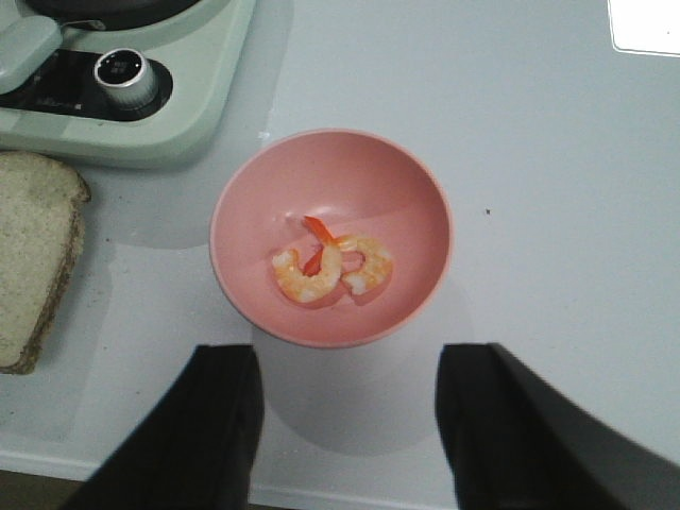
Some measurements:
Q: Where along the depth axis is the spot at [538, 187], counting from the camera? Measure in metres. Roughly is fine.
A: ~0.36 m
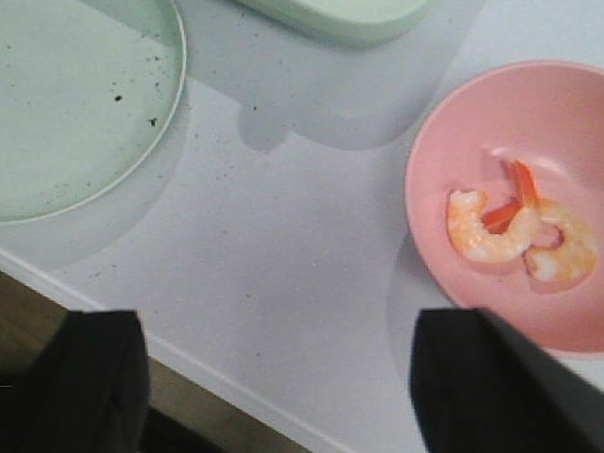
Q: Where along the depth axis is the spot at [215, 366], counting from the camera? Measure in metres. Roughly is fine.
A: ~0.32 m
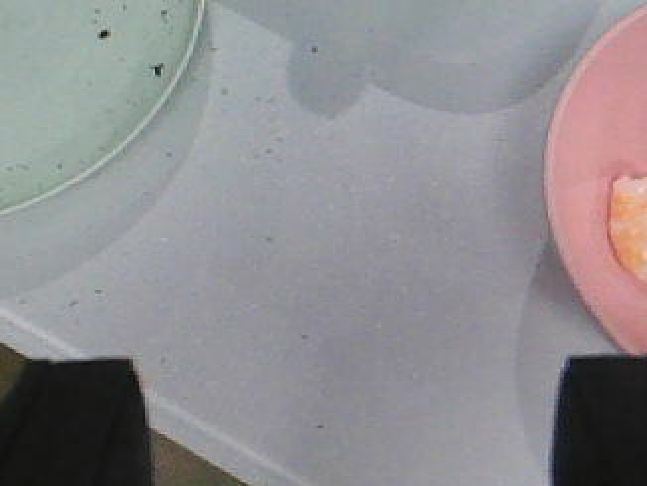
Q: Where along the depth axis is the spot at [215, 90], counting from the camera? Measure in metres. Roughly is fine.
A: ~0.35 m
